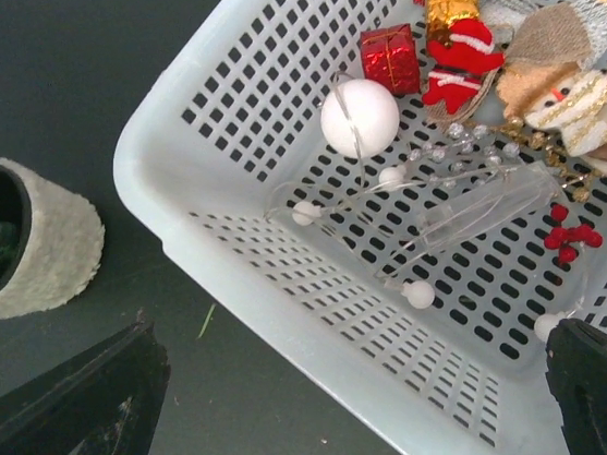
What would you say the width of the red gift box is?
=> about 3.3 centimeters
Test: the white ball width greater than 8 centimeters? Answer yes or no.
=> no
